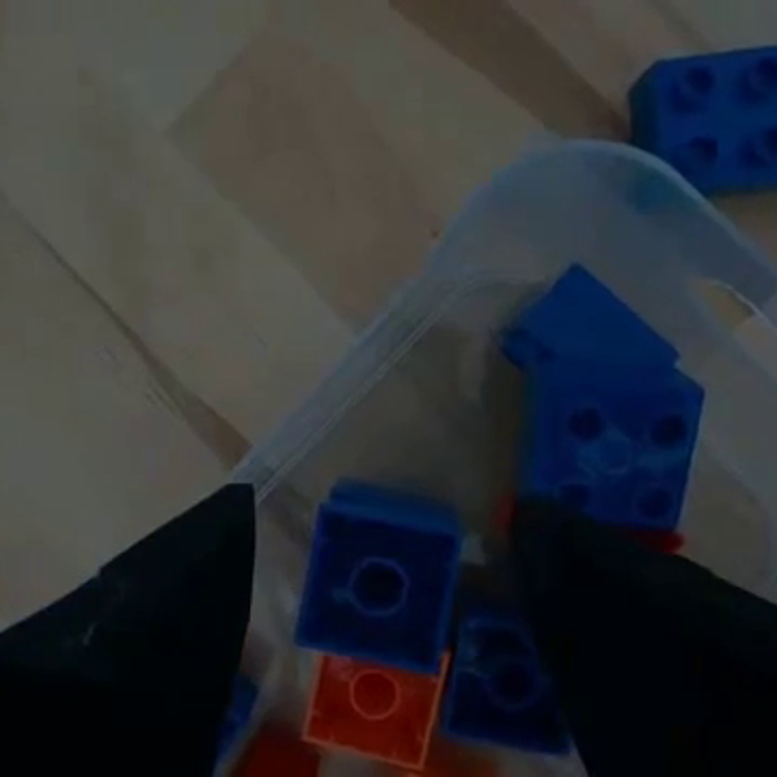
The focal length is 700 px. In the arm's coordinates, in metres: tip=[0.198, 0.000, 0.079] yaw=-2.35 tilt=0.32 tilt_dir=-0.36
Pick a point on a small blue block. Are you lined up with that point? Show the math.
Small blue block: pixel (389, 536)
Where the gripper would land: (405, 437)
Error right in the image ≈ -0.002 m
Error up in the image ≈ -0.016 m
Image right, in the arm's axes = (cos(yaw), sin(yaw)) = (cos(-2.35), sin(-2.35)) = (-0.703, -0.711)
Image up, in the arm's axes = (-sin(yaw), cos(yaw)) = (0.711, -0.703)
Move = error right * image right + error up * image up = -0.002 * (-0.703, -0.711) + (-0.016) * (0.711, -0.703) = (-0.010, 0.013) m
Goal = tip + move = (0.198, 0.000) + (-0.010, 0.013) = (0.188, 0.013) m
Distance to move = sqrt((-0.010)^2 + 0.013^2) = 0.016 m
Lined up (within 0.02 m)? 0.016 < 0.02, so yes
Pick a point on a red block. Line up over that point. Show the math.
Red block: pixel (374, 702)
Where the gripper would land: (405, 437)
Error right in the image ≈ -0.006 m
Error up in the image ≈ -0.065 m
Image right, in the arm's axes = (cos(yaw), sin(yaw)) = (cos(-2.35), sin(-2.35)) = (-0.703, -0.711)
Image up, in the arm's axes = (-sin(yaw), cos(yaw)) = (0.711, -0.703)
Move = error right * image right + error up * image up = -0.006 * (-0.703, -0.711) + (-0.065) * (0.711, -0.703) = (-0.042, 0.050) m
Goal = tip + move = (0.198, 0.000) + (-0.042, 0.050) = (0.156, 0.050) m
Distance to move = sqrt((-0.042)^2 + 0.050^2) = 0.065 m
Lined up to begin with (within 0.02 m)? 0.065 >= 0.02, so no
